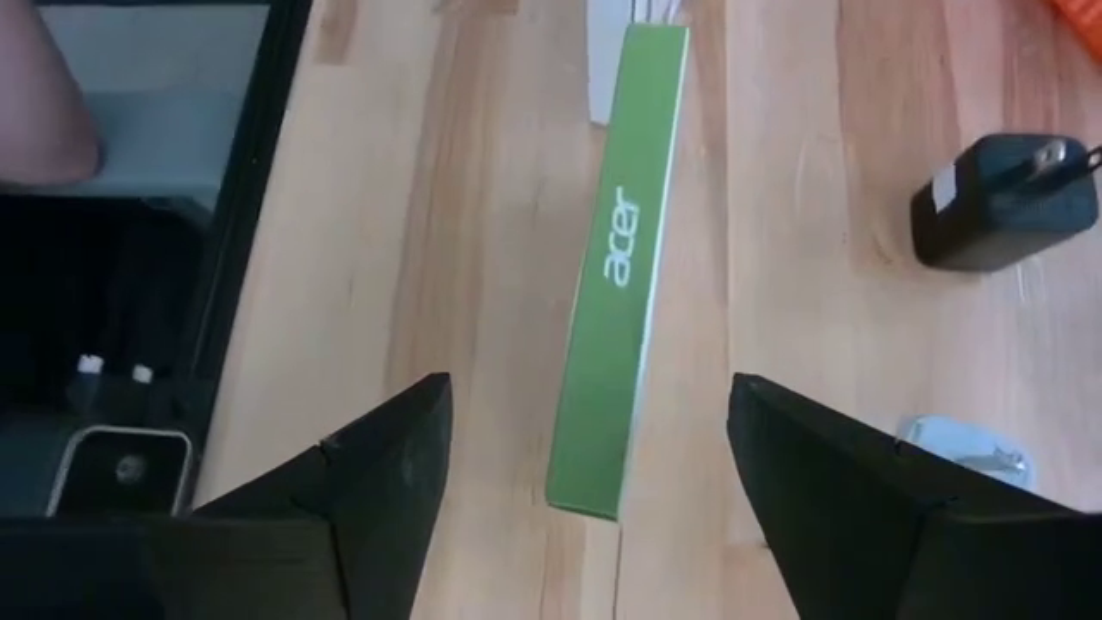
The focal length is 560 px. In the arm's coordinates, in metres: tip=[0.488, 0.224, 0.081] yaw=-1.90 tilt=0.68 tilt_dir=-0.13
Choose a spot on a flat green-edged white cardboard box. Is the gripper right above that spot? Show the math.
Flat green-edged white cardboard box: at (615, 274)
Spot straight below the gripper: (603, 404)
Offset right in the image ≈ 0.002 m
Offset up in the image ≈ 0.028 m
Image right, in the arm's axes = (cos(yaw), sin(yaw)) = (cos(-1.90), sin(-1.90)) = (-0.323, -0.946)
Image up, in the arm's axes = (-sin(yaw), cos(yaw)) = (0.946, -0.323)
Move = offset right × image right + offset up × image up = 0.002 × (-0.323, -0.946) + 0.028 × (0.946, -0.323) = (0.026, -0.011) m
Goal = tip + move = (0.488, 0.224) + (0.026, -0.011) = (0.514, 0.213) m
Distance to move = √(0.026² + (-0.011)²) = 0.028 m
Lined up (within 0.02 m)? 0.028 ≥ 0.02, so no
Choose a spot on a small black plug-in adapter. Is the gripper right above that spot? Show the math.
Small black plug-in adapter: at (997, 197)
Spot straight below the gripper: (603, 404)
Offset right in the image ≈ 0.117 m
Offset up in the image ≈ 0.067 m
Image right, in the arm's axes = (cos(yaw), sin(yaw)) = (cos(-1.90), sin(-1.90)) = (-0.323, -0.946)
Image up, in the arm's axes = (-sin(yaw), cos(yaw)) = (0.946, -0.323)
Move = offset right × image right + offset up × image up = 0.117 × (-0.323, -0.946) + 0.067 × (0.946, -0.323) = (0.026, -0.132) m
Goal = tip + move = (0.488, 0.224) + (0.026, -0.132) = (0.514, 0.092) m
Distance to move = √(0.026² + (-0.132)²) = 0.135 m
Lined up (within 0.02 m)? 0.135 ≥ 0.02, so no
